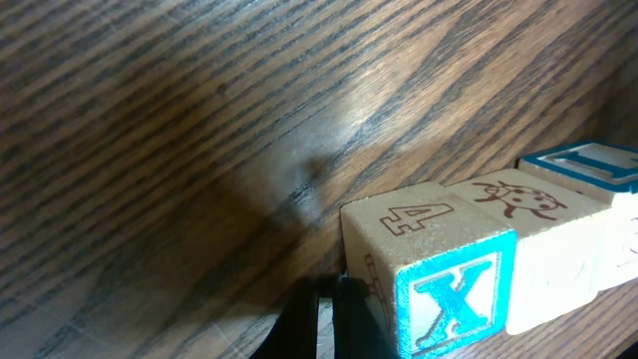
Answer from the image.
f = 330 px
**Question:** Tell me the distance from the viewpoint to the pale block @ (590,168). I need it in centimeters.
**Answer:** approx. 9 cm

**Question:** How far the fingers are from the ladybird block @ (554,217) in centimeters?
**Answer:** approx. 7 cm

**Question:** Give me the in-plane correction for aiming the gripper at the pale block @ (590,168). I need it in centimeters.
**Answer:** right: 8 cm, up: 4 cm

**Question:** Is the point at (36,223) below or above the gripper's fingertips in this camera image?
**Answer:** above

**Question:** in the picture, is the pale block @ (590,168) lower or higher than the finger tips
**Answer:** higher

